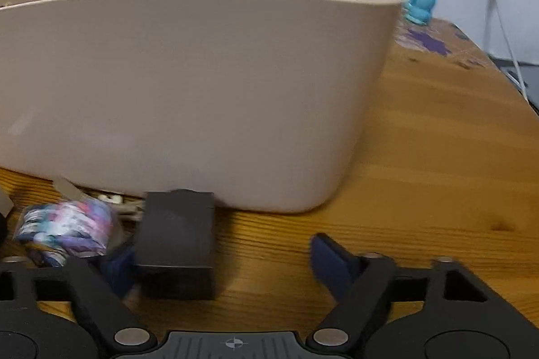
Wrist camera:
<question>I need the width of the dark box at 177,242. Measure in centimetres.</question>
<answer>Looks like 3.2 centimetres.</answer>
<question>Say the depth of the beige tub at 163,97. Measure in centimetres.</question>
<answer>It's about 12.2 centimetres away.</answer>
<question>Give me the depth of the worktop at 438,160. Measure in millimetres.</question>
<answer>213 millimetres.</answer>
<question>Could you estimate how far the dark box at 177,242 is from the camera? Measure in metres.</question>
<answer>About 0.128 metres.</answer>
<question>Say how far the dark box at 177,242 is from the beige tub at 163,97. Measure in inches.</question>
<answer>Straight line: 2.2 inches.</answer>
